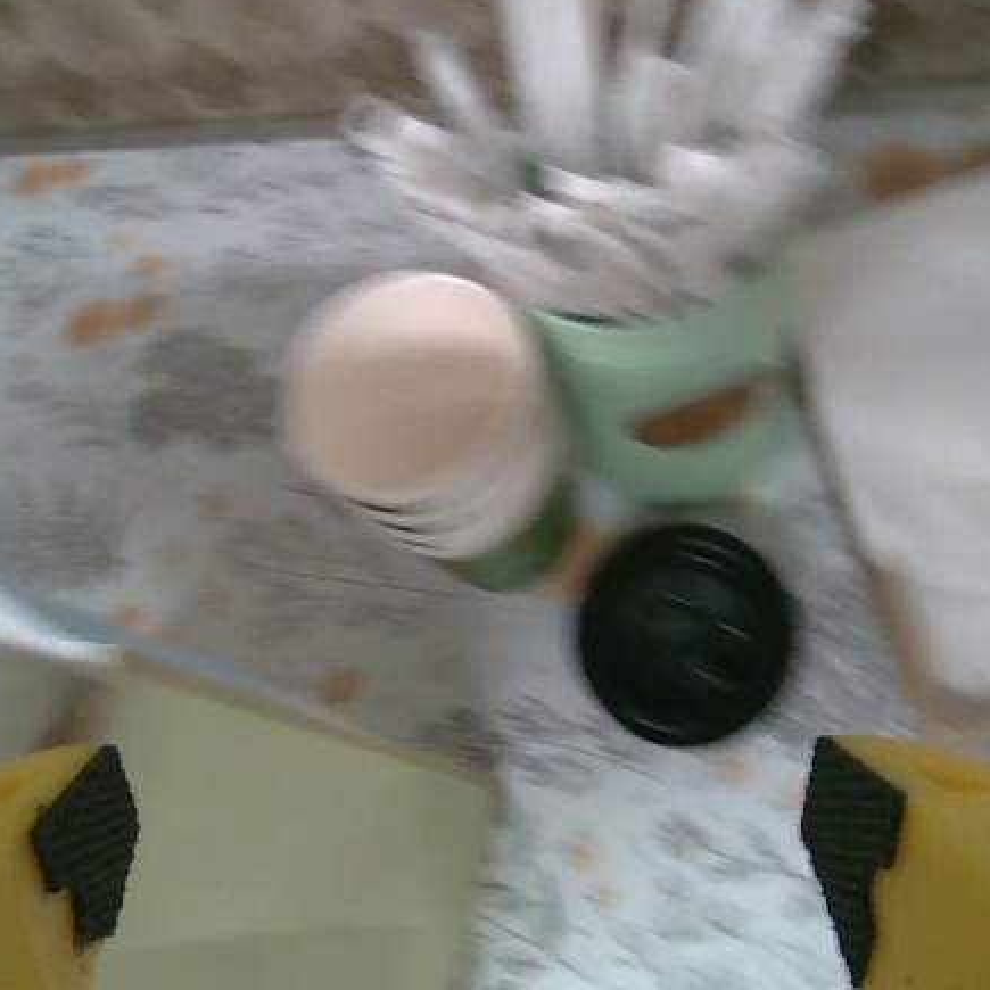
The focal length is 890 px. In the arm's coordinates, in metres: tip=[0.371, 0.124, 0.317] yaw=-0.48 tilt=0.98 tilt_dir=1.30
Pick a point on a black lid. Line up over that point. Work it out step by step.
Black lid: at (686, 631)
Where the gripper would land: (703, 889)
Gap right in the picture ≈ 0.009 m
Gap up in the picture ≈ 0.096 m
Picture right, in the arm's axes = (cos(yaw), sin(yaw)) = (cos(-0.48), sin(-0.48)) = (0.887, -0.462)
Picture up, in the arm's axes = (-sin(yaw), cos(yaw)) = (0.462, 0.887)
Move = gap right · picture right + gap up · picture up = 0.009 · (0.887, -0.462) + 0.096 · (0.462, 0.887) = (0.052, 0.081) m
New position = tip + move = (0.371, 0.124) + (0.052, 0.081) = (0.423, 0.205) m
Length of the move = √(0.052² + 0.081²) = 0.096 m
Lined up before moving (within 0.02 m)? 0.096 ≥ 0.02, so no
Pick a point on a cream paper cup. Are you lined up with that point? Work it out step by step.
Cream paper cup: at (419, 410)
Where the gripper would land: (703, 889)
Gap right in the picture ≈ -0.060 m
Gap up in the picture ≈ 0.142 m
Picture right, in the arm's axes = (cos(yaw), sin(yaw)) = (cos(-0.48), sin(-0.48)) = (0.887, -0.462)
Picture up, in the arm's axes = (-sin(yaw), cos(yaw)) = (0.462, 0.887)
Move = gap right · picture right + gap up · picture up = -0.060 · (0.887, -0.462) + 0.142 · (0.462, 0.887) = (0.012, 0.154) m
New position = tip + move = (0.371, 0.124) + (0.012, 0.154) = (0.383, 0.278) m
Length of the move = √(0.012² + 0.154²) = 0.154 m
Lined up (within 0.02 m)? 0.154 ≥ 0.02, so no
